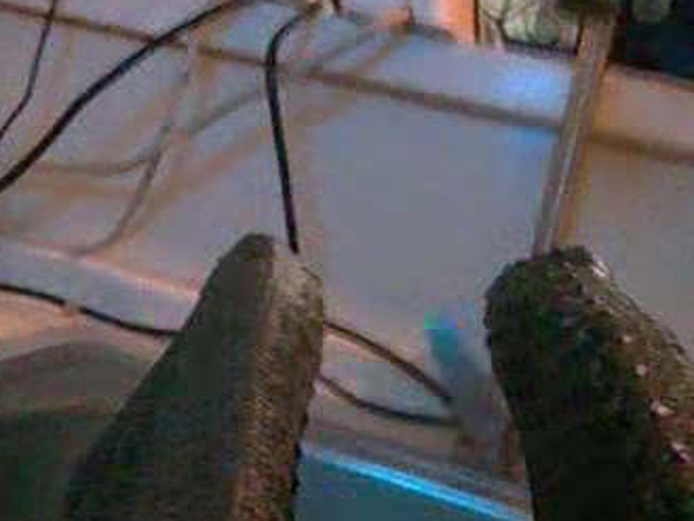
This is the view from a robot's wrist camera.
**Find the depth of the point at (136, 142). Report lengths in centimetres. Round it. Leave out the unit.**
56

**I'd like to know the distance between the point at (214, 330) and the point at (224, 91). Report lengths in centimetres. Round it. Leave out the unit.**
48

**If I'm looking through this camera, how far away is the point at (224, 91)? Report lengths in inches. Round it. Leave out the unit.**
21

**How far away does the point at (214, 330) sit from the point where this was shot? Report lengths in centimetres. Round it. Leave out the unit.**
8

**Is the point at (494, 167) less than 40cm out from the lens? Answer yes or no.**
no

